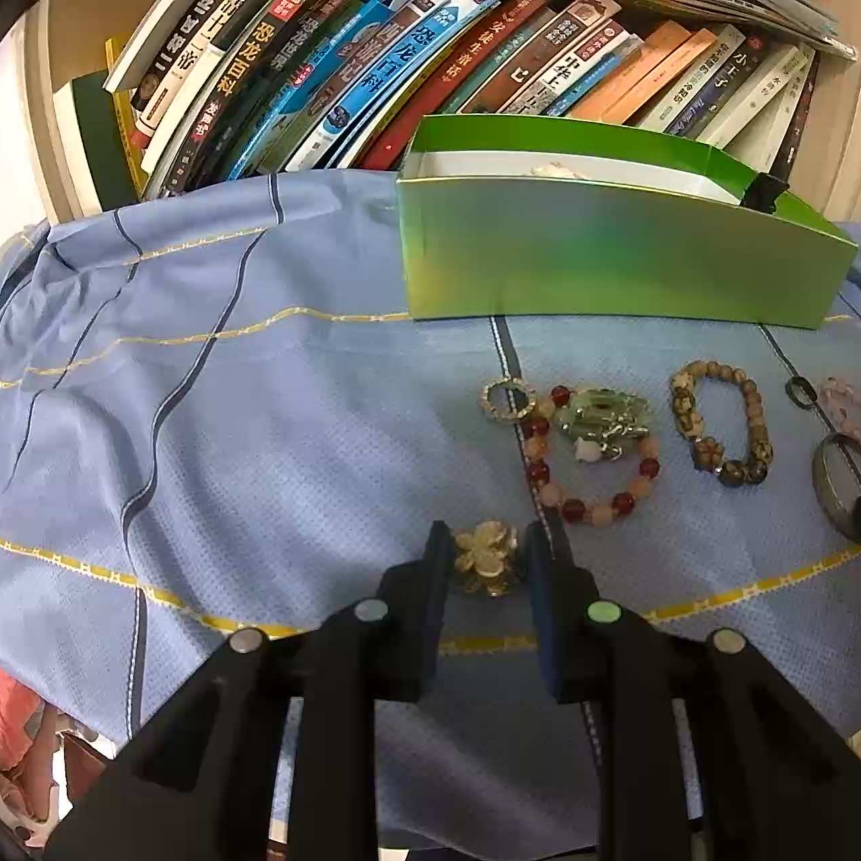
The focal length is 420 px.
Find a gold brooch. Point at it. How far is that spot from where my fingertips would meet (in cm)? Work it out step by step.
Where the fingertips would meet: pixel (486, 536), depth ~ 13.1 cm
Gold brooch: pixel (488, 548), depth ~ 11.8 cm
Forward = object depth - fingertip depth = 11.8 - 13.1 = -1.3 cm
Right of the fingertips ~ 0.1 cm
Down from the fingertips ~ 0.0 cm
Total distance = sqrt(forward**2 + right**2 + down**2) = sqrt((-1.3)**2 + 0.1**2 + 0.0**2) = 1.3 cm
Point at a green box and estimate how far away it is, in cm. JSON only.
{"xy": [504, 241], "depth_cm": 16.9}
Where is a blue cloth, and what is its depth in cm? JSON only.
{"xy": [204, 421], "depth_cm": 15.5}
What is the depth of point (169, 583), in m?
0.103
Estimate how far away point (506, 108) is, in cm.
28.0
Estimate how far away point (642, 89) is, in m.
0.260
